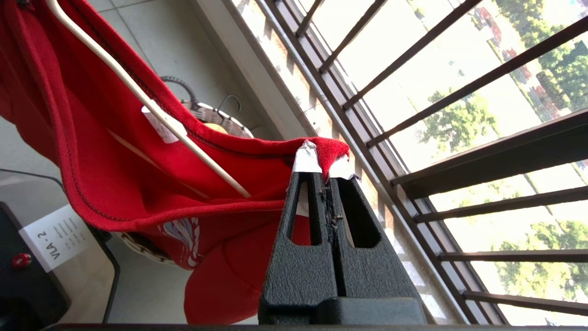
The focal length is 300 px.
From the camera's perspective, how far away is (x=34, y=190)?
2.067 ft

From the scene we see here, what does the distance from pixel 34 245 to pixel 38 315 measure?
5.35 inches

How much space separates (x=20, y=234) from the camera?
60.5 centimetres

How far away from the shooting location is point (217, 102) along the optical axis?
1.102m

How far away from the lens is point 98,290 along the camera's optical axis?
2.093 feet

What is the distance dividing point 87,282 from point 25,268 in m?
0.114

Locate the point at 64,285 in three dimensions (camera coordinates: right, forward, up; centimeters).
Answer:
(-47.8, 61.6, -24.7)

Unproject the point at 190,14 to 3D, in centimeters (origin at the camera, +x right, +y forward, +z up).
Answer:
(-40.4, 115.7, 59.4)

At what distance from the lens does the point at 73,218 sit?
0.646 meters

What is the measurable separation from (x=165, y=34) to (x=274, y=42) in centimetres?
48.1

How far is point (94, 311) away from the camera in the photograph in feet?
2.027

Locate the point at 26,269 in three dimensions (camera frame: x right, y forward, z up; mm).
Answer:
(-540, 602, -208)

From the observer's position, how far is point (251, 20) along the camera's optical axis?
0.894 meters

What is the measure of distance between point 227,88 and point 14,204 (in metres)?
0.712

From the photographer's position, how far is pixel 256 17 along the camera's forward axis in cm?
90.0

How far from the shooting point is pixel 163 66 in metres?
1.067
